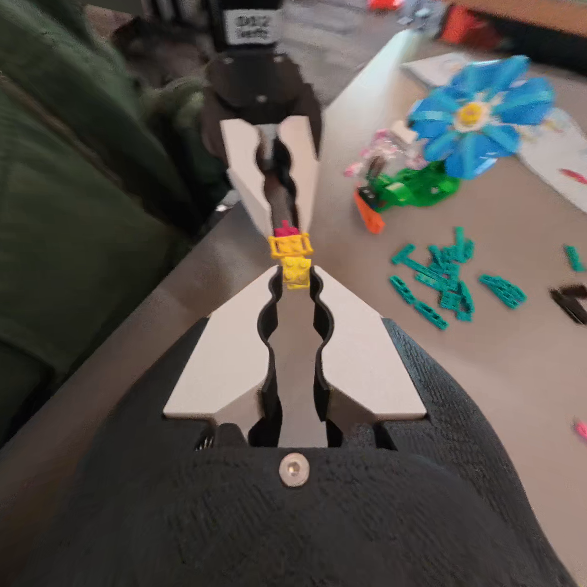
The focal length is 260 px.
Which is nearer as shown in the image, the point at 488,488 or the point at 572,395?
the point at 488,488

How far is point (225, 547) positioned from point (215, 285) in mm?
229

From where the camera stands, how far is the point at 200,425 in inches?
2.46

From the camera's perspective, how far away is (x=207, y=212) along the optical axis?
1.124 ft

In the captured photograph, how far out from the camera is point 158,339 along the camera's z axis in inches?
9.07

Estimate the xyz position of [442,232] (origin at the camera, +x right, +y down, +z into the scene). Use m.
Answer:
(0.169, -0.069, 0.289)

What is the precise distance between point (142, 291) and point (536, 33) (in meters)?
0.77

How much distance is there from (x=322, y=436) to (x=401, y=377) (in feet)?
0.51

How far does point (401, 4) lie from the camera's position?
2.31m

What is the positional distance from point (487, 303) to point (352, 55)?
246.9 centimetres

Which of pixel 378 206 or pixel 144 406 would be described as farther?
pixel 378 206

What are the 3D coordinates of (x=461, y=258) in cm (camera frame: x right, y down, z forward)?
(17.8, -3.7, 26.9)

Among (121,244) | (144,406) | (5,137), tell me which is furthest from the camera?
(121,244)

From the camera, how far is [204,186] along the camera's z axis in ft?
1.02

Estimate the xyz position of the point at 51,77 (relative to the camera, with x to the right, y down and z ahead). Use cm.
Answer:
(-14.9, -13.3, 16.0)

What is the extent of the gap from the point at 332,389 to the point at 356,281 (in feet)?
0.66

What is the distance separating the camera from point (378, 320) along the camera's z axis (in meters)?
0.09

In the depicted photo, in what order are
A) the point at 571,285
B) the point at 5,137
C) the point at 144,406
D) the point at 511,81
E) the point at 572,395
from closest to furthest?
the point at 144,406 < the point at 5,137 < the point at 572,395 < the point at 511,81 < the point at 571,285

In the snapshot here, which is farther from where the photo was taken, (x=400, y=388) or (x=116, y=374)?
(x=116, y=374)

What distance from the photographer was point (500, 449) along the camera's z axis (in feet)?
0.19

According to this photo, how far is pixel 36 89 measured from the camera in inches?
6.18

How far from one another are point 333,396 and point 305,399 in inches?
6.03

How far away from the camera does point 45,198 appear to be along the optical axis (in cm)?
14.3
